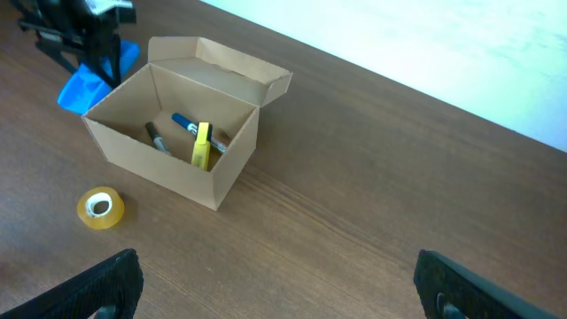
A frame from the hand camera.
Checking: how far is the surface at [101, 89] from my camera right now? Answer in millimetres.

roughly 437 mm

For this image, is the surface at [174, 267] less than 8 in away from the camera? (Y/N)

N

